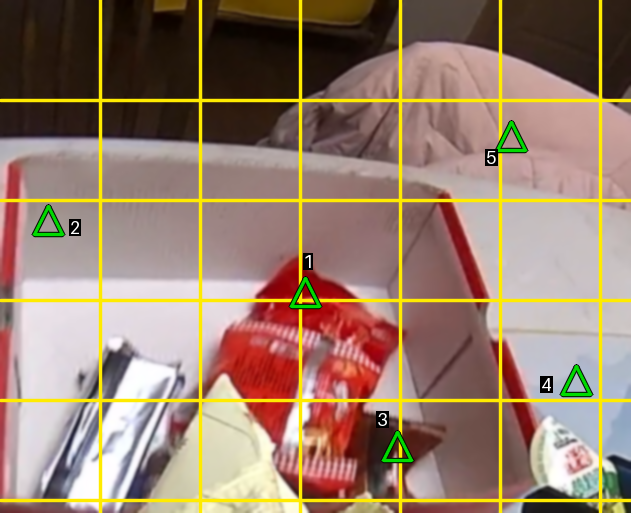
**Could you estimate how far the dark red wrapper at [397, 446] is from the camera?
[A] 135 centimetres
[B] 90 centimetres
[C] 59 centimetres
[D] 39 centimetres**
D

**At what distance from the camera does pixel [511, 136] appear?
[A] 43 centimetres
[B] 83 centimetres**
B

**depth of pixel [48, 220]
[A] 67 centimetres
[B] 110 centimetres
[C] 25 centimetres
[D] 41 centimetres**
D

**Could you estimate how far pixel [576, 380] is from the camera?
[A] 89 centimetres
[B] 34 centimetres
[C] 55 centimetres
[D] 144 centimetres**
C

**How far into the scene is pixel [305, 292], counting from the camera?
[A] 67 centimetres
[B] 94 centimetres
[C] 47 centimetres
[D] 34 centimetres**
C

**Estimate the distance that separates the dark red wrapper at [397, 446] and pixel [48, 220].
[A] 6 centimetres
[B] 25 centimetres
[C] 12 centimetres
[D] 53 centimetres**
B

